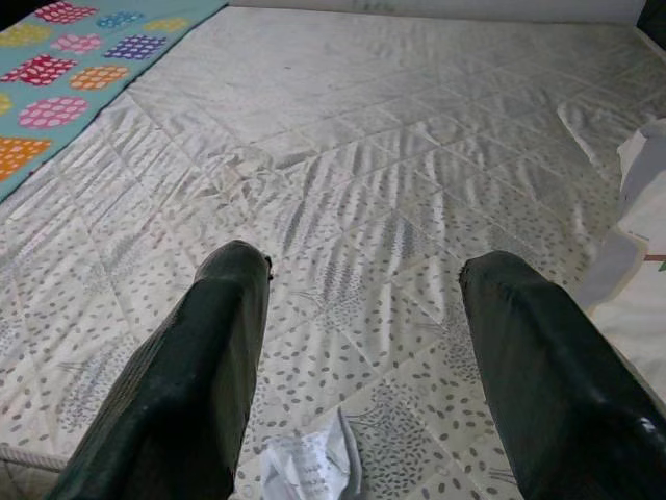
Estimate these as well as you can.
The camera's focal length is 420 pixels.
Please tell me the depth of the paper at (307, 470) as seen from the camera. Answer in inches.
14.8 inches
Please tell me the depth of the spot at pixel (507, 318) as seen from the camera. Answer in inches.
3.1 inches
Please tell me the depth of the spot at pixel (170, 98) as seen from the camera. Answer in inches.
35.2 inches
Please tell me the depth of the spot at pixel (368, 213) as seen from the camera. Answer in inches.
24.7 inches
